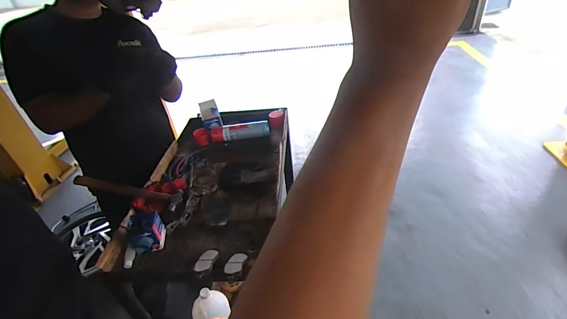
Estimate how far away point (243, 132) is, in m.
1.204
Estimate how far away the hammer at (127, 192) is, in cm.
92.8
